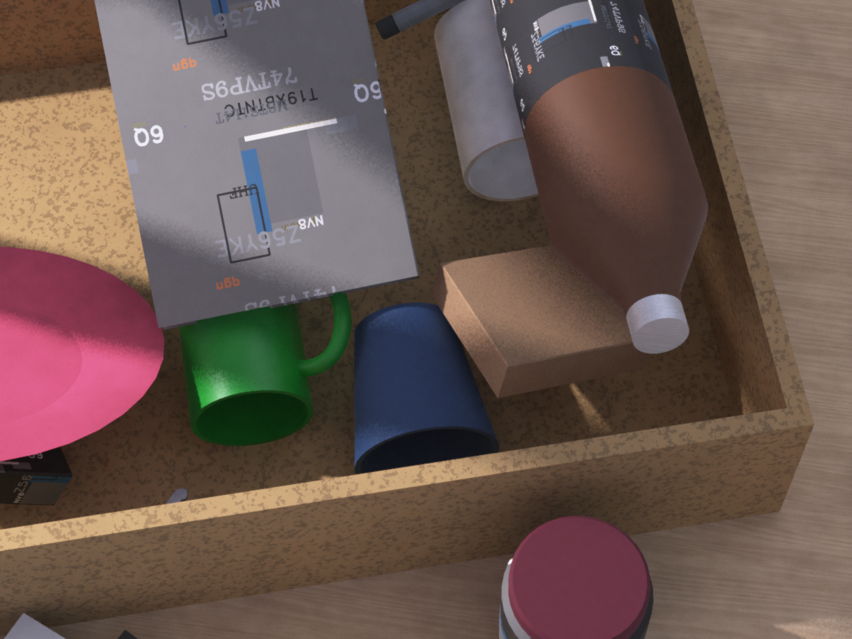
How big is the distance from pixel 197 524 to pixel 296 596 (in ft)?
0.405

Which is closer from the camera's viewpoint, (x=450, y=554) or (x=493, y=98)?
(x=450, y=554)

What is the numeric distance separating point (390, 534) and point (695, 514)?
0.182m

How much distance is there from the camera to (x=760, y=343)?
1073mm

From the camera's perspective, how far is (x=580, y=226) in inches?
40.58

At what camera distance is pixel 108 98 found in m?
1.276

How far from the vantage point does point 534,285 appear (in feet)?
3.675

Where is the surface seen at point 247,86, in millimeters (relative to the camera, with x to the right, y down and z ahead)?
(-102, -133, 1110)

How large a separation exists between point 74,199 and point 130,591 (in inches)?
11.24

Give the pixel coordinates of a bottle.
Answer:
(608,154)

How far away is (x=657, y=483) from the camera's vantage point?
3.503 feet

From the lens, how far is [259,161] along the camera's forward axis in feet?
3.636

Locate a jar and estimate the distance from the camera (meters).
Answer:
[576,584], 1.007 meters

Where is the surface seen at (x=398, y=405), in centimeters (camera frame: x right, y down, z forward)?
(-1.5, 4.8, 108.0)

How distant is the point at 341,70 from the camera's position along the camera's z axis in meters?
1.111

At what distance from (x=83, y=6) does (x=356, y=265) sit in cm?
27.9

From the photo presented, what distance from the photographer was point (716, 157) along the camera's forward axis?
111.3cm

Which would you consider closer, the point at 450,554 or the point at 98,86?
the point at 450,554

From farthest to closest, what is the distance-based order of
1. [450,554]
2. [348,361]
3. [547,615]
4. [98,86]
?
[98,86] > [348,361] > [450,554] > [547,615]
